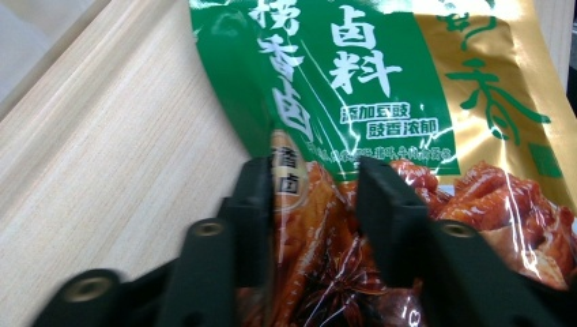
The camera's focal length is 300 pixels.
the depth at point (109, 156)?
approximately 12.0 cm
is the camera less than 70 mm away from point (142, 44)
nope
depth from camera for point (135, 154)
approximately 12.0 cm
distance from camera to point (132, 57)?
approximately 13.8 cm
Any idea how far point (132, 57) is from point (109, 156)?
approximately 5.0 cm
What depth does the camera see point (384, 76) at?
approximately 10.7 cm
